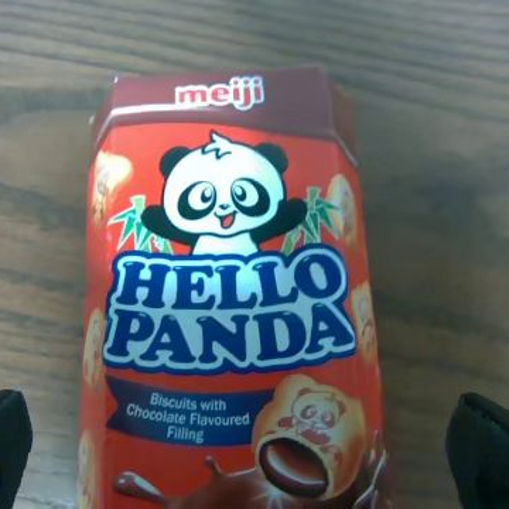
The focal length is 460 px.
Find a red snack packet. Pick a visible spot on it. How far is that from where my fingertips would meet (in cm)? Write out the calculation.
Where the fingertips would meet: pixel (230, 417), depth ≈ 9.5 cm
Red snack packet: pixel (233, 386), depth ≈ 10.2 cm
Forward = object depth − fingertip depth = 10.2 − 9.5 = 0.7 cm
Right of the fingertips ≈ 0.1 cm
Down from the fingertips ≈ -0.5 cm
Distance = √(forward² + right² + down²) = √(0.7² + 0.1² + (-0.5)²) = 0.9 cm
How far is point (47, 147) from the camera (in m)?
0.17
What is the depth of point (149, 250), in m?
0.11
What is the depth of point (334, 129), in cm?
12.2
